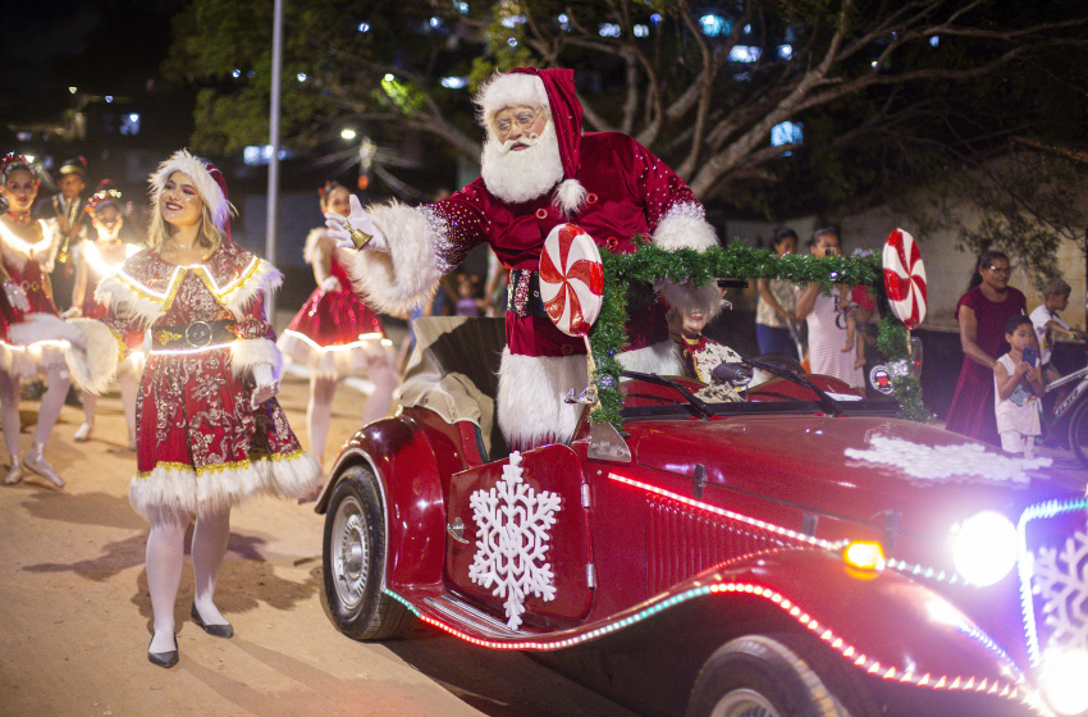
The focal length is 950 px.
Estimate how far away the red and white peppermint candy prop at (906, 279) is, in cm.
356.8
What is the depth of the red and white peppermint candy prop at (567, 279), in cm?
314.1
